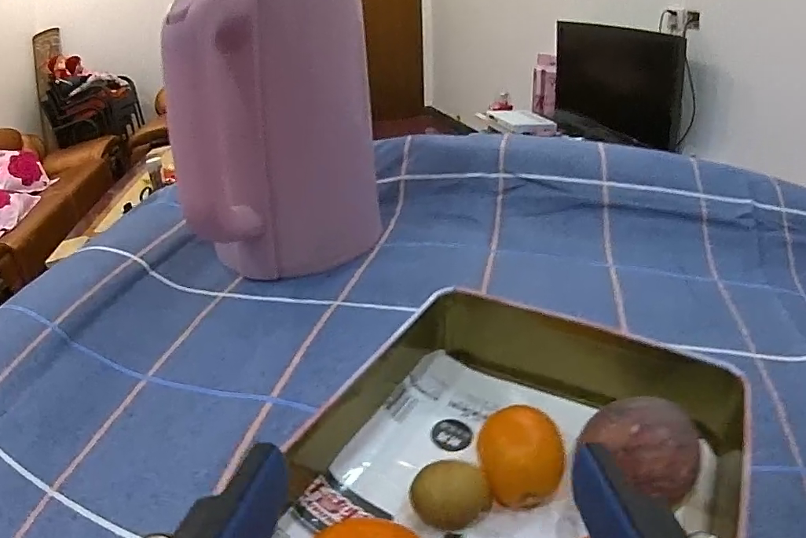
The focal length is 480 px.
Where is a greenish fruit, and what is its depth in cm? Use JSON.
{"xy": [452, 495], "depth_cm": 16.4}
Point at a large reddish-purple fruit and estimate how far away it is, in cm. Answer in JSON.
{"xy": [648, 435], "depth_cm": 15.1}
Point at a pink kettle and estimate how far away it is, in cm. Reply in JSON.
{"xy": [265, 59], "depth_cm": 24.9}
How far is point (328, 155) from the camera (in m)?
0.311
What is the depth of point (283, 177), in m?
0.297
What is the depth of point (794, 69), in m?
0.938
